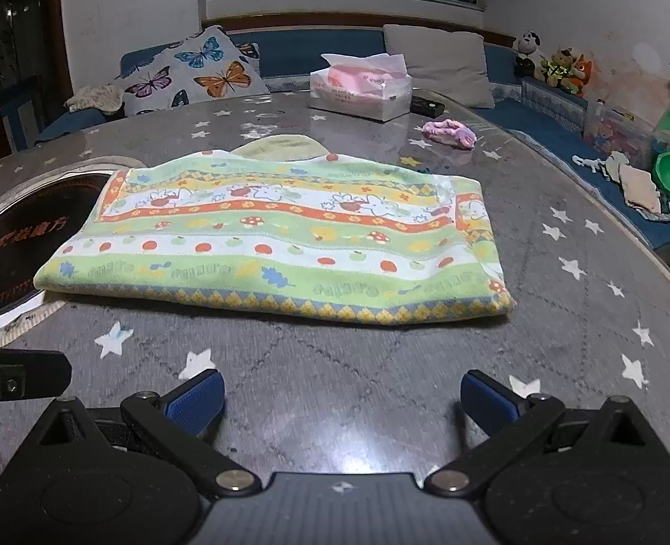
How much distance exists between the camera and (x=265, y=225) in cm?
21.7

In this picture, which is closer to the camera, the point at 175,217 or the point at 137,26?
the point at 175,217

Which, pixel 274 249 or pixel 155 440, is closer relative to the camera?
pixel 155 440

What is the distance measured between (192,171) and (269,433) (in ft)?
0.706

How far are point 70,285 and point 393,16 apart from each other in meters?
2.476

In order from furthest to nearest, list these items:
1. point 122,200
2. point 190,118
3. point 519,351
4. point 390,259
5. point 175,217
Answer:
point 190,118 → point 122,200 → point 175,217 → point 390,259 → point 519,351

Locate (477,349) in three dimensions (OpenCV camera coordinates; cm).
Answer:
(7.5, 4.0, 18.1)

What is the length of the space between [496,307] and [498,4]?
2939 millimetres

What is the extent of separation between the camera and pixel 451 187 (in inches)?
10.92

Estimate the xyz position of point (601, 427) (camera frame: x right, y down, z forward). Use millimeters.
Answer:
(60, 35, 61)

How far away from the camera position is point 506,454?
0.200ft

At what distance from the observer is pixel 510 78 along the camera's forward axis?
1.832m

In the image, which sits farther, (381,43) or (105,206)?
(381,43)

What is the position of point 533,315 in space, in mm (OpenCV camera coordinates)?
(121, 25, 199)

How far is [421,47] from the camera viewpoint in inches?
63.46

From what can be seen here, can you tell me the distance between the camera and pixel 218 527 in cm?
4.2

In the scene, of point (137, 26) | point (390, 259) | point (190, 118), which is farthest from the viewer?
point (137, 26)

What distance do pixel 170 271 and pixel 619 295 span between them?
305mm

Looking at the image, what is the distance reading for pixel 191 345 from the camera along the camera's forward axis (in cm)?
18.0

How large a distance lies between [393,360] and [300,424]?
0.056 meters

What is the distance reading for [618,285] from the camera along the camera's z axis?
0.221 metres

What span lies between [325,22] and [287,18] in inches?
8.97

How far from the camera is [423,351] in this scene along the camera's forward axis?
0.592 feet
